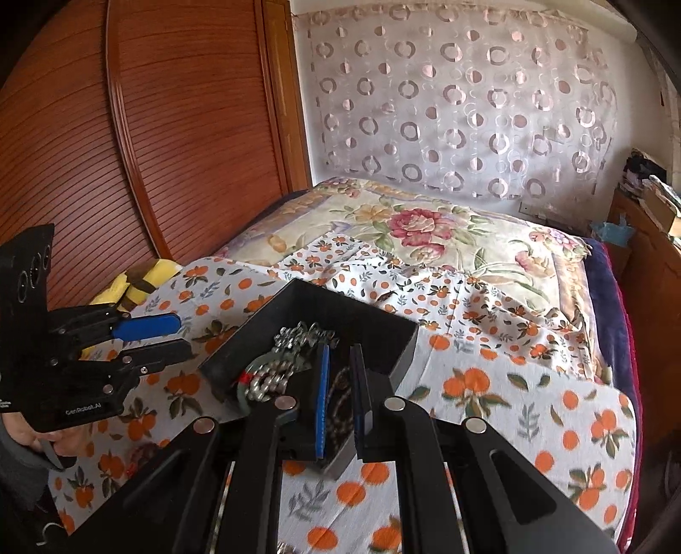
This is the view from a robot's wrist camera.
direct distance the reddish slatted wooden wardrobe near column 170, row 127–pixel column 384, row 116: 1499 mm
the reddish slatted wooden wardrobe near column 170, row 127 depth: 632 mm
pixel column 487, row 269 range from camera: 735 mm
depth order pixel column 319, row 245 vs pixel column 499, row 287 - farther: pixel column 319, row 245
pixel column 419, row 431 vs pixel column 384, row 116 nearer camera: pixel column 419, row 431
